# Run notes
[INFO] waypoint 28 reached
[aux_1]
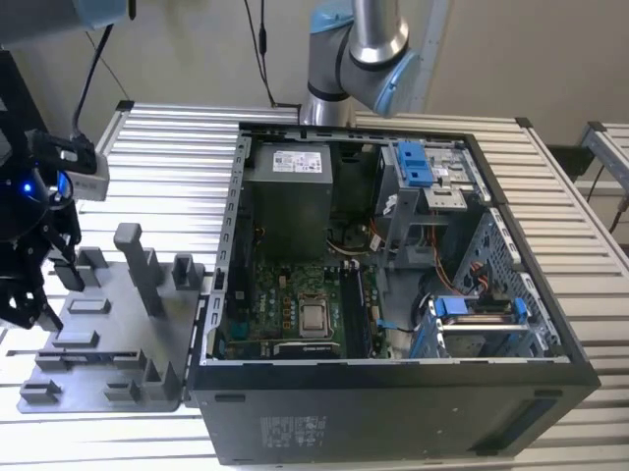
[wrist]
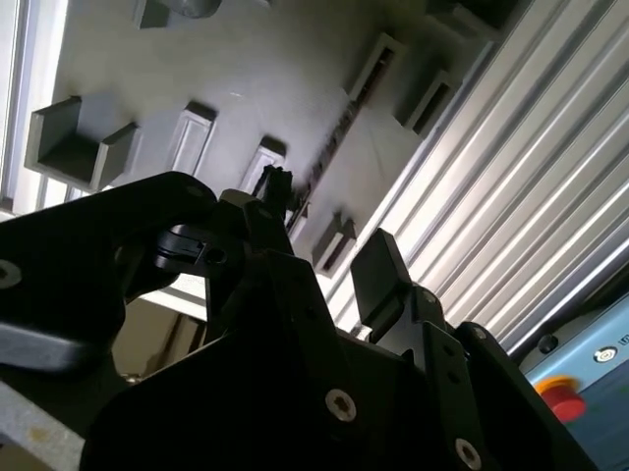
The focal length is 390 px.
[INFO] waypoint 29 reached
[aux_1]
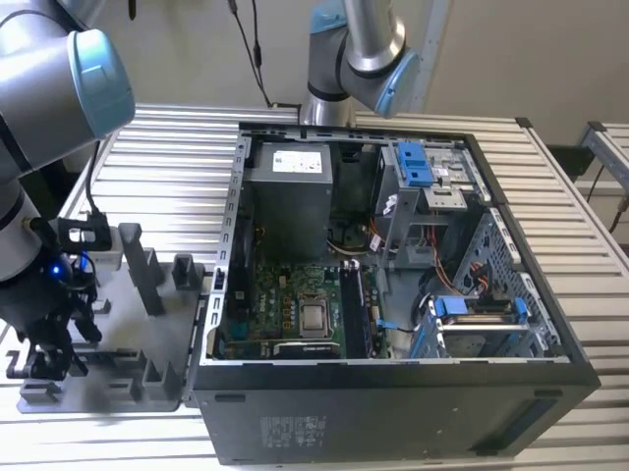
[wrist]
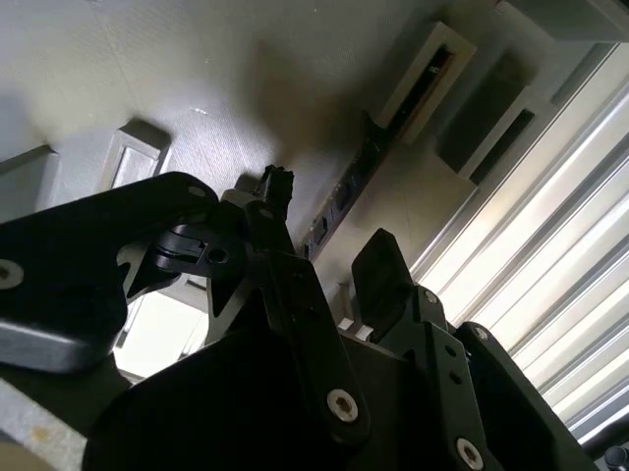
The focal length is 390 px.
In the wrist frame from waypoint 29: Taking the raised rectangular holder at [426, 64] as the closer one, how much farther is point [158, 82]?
0.021 metres

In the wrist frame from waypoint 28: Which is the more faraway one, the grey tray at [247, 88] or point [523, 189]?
point [523, 189]

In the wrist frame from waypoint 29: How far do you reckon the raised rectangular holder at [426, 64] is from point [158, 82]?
0.094 metres

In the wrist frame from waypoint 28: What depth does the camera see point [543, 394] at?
0.307 metres

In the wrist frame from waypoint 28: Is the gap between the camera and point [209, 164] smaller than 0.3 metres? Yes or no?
yes

